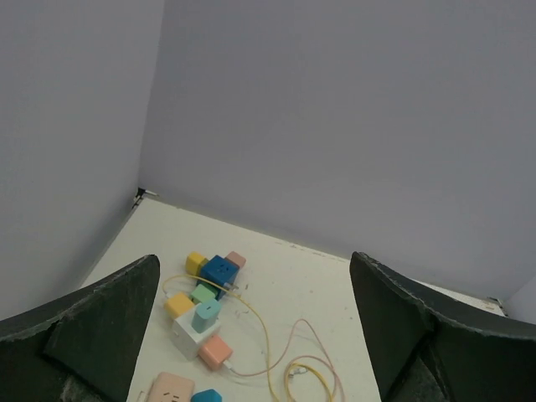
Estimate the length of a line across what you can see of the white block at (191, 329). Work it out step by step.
Real size ≈ 6.2 cm
Edges: (177, 317), (205, 341)
Size in the image = √((205 − 177)² + (341 − 317)²) = 37 px
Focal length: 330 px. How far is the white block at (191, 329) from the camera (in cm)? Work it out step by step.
Depth = focal length × real size ÷ size in the image = 330 × 6.2 ÷ 37 = 55.3 cm
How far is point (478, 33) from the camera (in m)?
0.636
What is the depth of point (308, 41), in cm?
66.6
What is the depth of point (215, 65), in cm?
70.7
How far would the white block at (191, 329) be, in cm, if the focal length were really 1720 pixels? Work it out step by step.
Depth = focal length × real size ÷ size in the image = 1720 × 6.2 ÷ 37 = 288.2 cm
